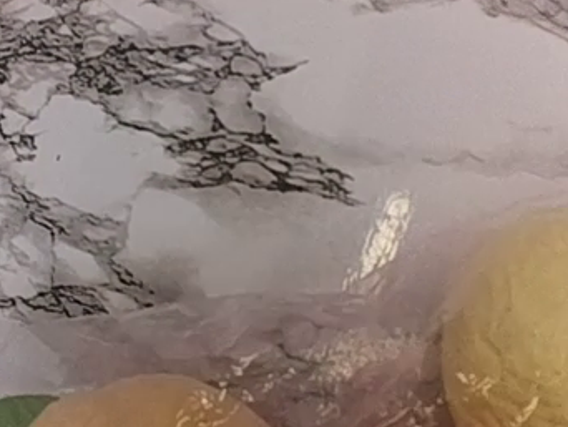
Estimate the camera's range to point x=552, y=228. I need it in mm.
Maybe 135mm.
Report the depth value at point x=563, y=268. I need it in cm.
It's roughly 12.0cm from the lens.
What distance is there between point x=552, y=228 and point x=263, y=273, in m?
Estimated: 0.094m.
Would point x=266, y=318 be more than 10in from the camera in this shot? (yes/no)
no
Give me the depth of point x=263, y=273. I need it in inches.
Depth: 7.4in.
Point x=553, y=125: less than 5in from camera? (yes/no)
no
